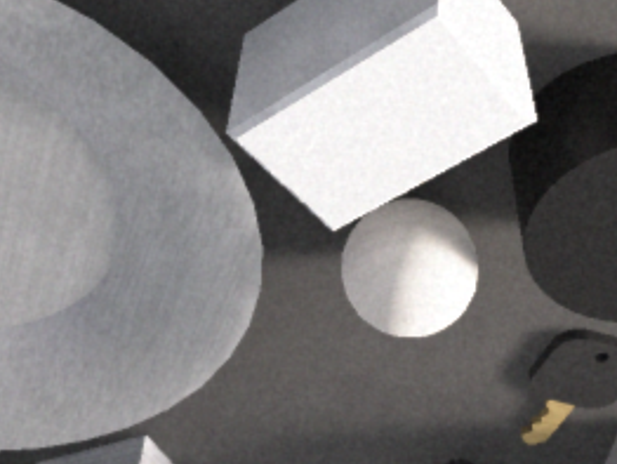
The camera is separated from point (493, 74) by 169 mm.
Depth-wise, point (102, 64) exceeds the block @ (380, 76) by 26 mm.
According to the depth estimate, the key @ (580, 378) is 276 mm from the camera.
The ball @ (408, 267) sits 215 mm from the camera.
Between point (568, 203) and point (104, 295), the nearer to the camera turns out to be point (568, 203).
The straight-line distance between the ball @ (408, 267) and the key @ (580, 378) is 87 mm.
